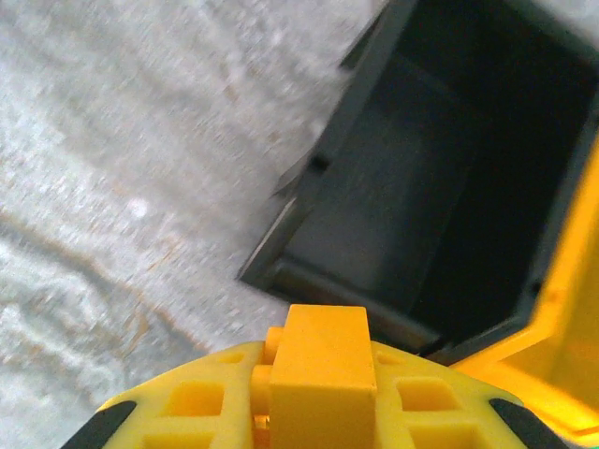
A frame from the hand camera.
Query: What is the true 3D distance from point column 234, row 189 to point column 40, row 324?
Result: 11.9 cm
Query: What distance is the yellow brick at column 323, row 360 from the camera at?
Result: 6.9 cm
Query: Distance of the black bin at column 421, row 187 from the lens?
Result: 23.6 cm
